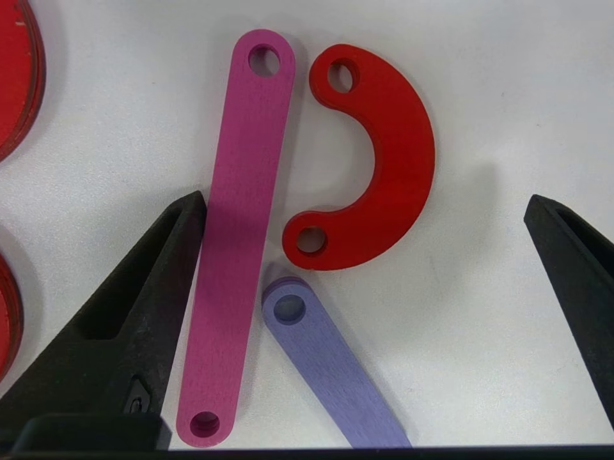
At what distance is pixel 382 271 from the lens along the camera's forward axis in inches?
5.62

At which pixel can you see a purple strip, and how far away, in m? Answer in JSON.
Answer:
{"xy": [332, 374], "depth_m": 0.141}

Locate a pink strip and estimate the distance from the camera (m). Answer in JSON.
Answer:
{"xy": [238, 236], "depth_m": 0.127}

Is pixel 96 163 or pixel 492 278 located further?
pixel 492 278

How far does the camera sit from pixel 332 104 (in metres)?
0.12

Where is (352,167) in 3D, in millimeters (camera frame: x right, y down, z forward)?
(15, -20, 135)

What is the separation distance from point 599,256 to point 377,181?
64 millimetres

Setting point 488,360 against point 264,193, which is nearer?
point 264,193

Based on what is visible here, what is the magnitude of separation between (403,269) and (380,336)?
25mm

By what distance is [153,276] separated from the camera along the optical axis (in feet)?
0.29

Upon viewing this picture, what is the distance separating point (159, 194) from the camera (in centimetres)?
12.7

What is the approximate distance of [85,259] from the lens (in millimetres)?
127

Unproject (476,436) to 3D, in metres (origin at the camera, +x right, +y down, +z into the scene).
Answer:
(0.068, 0.083, 0.161)

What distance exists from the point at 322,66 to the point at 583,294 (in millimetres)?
91

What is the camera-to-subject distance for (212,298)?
0.13 metres

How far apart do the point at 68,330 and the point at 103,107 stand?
2.77 inches

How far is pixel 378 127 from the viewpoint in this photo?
12.8cm

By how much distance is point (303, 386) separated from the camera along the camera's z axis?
145 mm

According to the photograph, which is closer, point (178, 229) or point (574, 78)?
point (178, 229)
